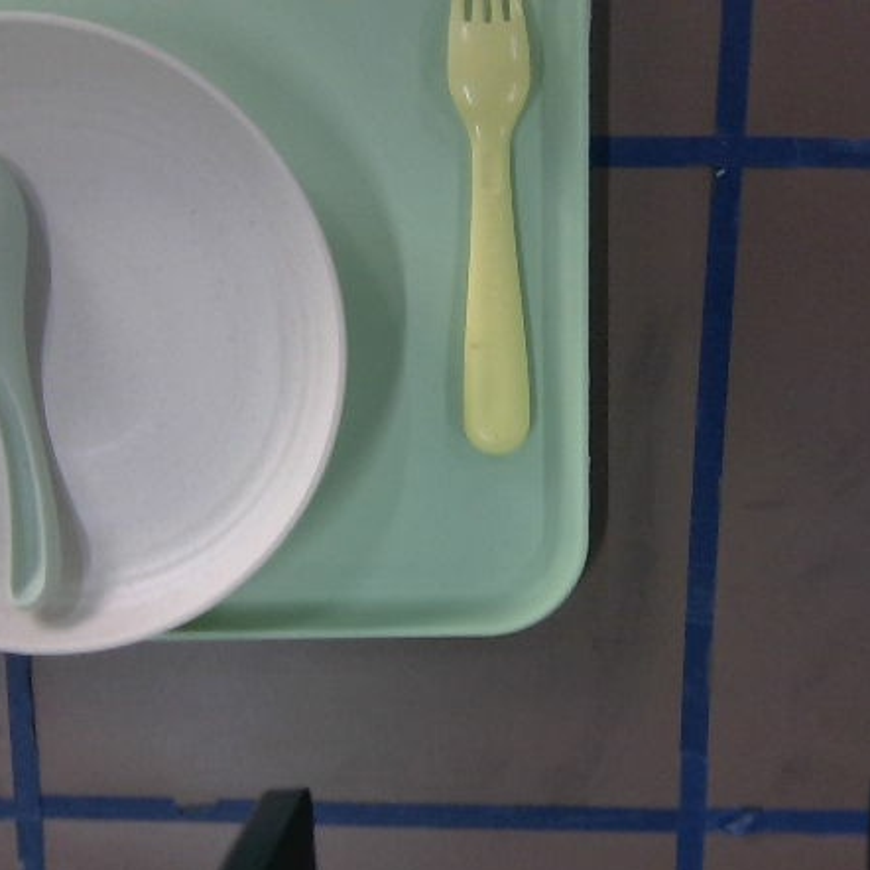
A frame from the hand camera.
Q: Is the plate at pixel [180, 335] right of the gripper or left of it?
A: Left
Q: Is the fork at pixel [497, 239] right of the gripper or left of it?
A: Left
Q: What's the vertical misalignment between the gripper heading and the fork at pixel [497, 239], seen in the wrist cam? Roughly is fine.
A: Up by 5 inches
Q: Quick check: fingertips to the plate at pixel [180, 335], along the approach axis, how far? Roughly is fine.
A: 6 inches
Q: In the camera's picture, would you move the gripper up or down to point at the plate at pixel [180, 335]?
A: Up
